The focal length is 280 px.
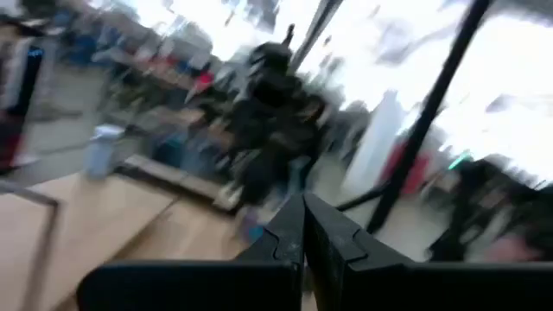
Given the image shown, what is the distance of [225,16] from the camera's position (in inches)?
148.94

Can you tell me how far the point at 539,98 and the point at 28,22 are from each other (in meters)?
5.807

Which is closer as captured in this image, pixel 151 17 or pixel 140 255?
pixel 140 255

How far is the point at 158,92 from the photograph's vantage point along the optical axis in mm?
3917

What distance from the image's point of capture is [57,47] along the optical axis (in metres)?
3.668

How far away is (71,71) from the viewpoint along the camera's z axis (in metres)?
3.743

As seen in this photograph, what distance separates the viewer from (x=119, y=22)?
3712 mm

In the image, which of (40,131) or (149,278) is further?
(40,131)

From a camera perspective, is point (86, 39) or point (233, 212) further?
point (86, 39)

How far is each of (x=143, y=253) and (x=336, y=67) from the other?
3513 millimetres

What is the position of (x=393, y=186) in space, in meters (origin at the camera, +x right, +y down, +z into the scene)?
(0.291, 0.070, 0.705)

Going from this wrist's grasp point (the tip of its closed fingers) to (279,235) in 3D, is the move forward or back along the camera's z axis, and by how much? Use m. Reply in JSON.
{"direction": "back", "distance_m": 0.039}

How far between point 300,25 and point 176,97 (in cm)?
194.0

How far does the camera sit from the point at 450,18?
269.6 cm

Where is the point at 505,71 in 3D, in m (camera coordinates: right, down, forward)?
(2.342, -0.900, 2.859)

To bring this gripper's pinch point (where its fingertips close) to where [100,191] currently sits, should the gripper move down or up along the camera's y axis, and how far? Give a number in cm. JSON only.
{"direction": "down", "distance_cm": 4.5}

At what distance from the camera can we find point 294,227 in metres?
0.075

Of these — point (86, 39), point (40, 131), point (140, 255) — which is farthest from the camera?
point (86, 39)

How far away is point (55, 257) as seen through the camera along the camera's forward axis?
0.346 m

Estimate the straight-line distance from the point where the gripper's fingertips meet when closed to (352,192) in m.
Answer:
3.598

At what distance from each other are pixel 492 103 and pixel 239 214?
3.478 metres

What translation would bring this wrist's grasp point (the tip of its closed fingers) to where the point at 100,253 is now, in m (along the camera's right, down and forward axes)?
(-0.255, 0.112, 0.273)

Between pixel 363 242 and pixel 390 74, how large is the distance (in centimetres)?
378.9

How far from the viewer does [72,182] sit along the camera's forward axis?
20.77 inches

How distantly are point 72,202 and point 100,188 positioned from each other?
0.277 feet

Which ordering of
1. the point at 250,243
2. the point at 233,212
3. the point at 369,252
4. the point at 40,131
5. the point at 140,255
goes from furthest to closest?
the point at 40,131 > the point at 233,212 > the point at 250,243 > the point at 140,255 > the point at 369,252

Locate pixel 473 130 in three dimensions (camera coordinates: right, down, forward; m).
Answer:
(2.254, -0.319, 3.210)
